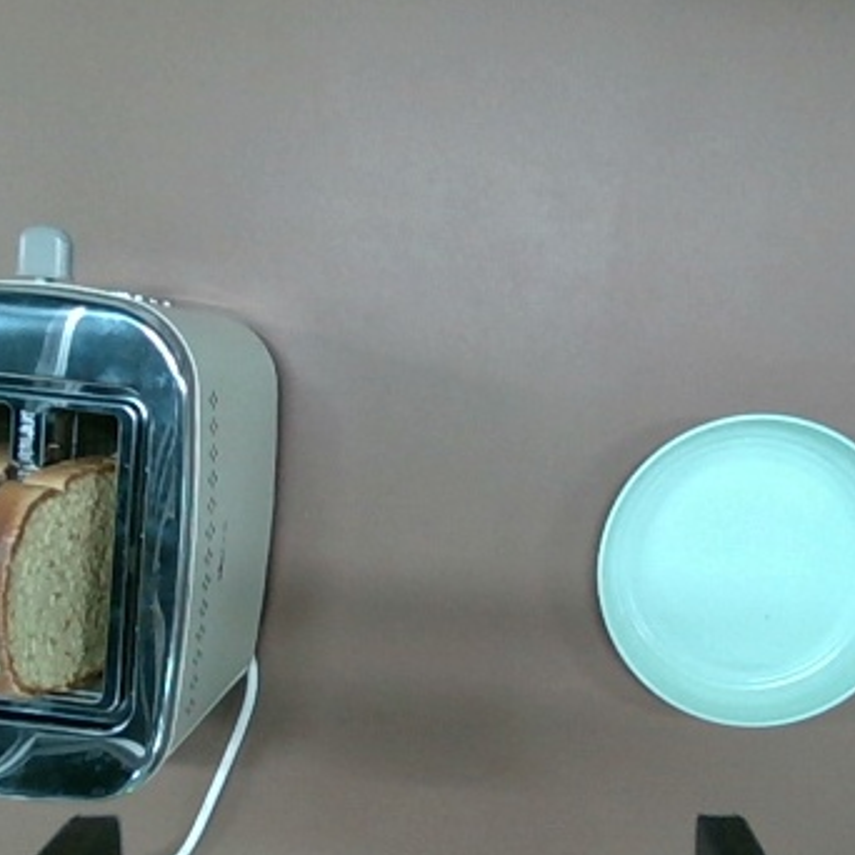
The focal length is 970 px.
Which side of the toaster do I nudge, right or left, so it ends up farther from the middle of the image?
Right
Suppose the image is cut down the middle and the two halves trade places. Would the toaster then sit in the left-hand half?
No
